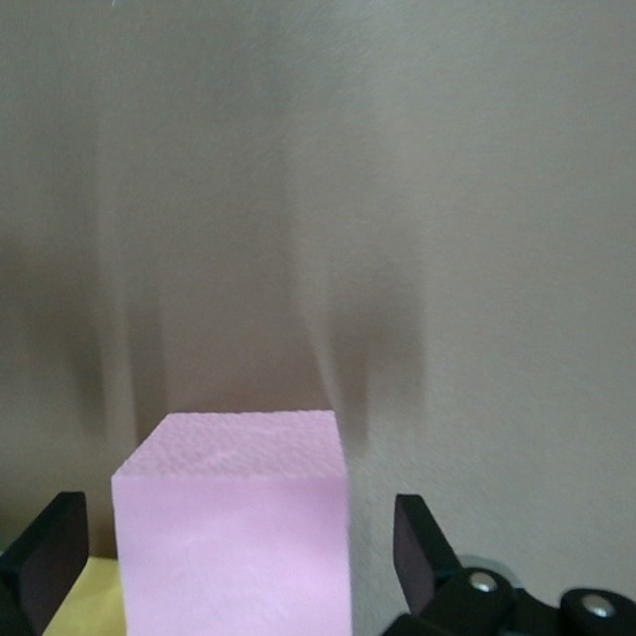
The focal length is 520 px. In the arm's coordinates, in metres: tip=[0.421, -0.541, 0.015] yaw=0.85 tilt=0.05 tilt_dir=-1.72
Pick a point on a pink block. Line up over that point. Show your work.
Pink block: pixel (232, 526)
Where the gripper would land: (240, 523)
Gap right in the image ≈ 0.002 m
Gap up in the image ≈ 0.015 m
Image right, in the arm's axes = (cos(yaw), sin(yaw)) = (cos(0.85), sin(0.85)) = (0.660, 0.751)
Image up, in the arm's axes = (-sin(yaw), cos(yaw)) = (-0.751, 0.660)
Move = gap right × image right + gap up × image up = 0.002 × (0.660, 0.751) + 0.015 × (-0.751, 0.660) = (-0.010, 0.011) m
New position = tip + move = (0.421, -0.541) + (-0.010, 0.011) = (0.411, -0.530) m
Distance to move = √((-0.010)² + 0.011²) = 0.015 m
Lined up before moving (within 0.02 m)? 0.015 < 0.02, so yes
